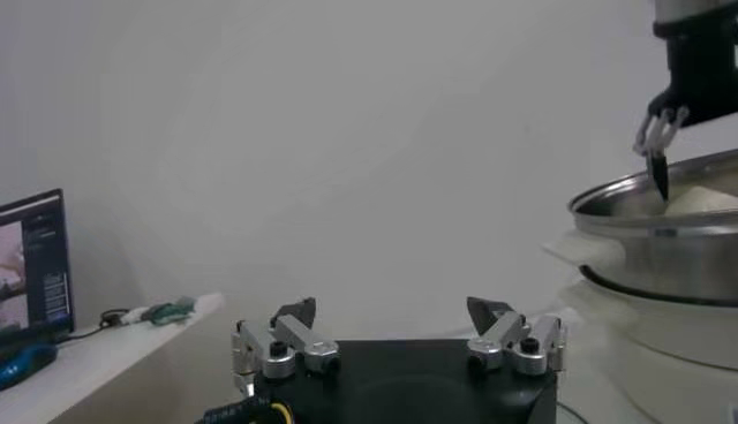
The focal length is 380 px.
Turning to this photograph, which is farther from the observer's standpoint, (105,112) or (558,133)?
(105,112)

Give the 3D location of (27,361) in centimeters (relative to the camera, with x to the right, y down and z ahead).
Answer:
(-38.7, 16.3, 42.1)

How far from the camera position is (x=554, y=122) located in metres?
0.642

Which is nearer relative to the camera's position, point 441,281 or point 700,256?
point 700,256

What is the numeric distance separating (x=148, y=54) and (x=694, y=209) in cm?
86.3

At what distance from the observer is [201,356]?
74.5 centimetres

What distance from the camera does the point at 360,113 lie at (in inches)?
26.26

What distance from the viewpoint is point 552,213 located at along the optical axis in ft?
2.161

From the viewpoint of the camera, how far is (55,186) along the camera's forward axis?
729mm

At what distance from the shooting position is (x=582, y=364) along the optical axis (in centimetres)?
48.3

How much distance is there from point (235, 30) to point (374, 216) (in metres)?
0.412

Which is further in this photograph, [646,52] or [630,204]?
[646,52]

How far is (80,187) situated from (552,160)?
0.880 metres

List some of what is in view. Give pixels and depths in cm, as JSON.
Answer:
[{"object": "baozi", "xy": [703, 198], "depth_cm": 41.2}, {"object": "steamer", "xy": [669, 247], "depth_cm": 29.8}]

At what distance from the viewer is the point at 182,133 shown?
2.286 ft

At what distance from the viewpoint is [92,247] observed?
0.736 meters

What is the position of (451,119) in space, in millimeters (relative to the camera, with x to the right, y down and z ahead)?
(137, -167, 656)

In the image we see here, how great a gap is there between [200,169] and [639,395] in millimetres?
720
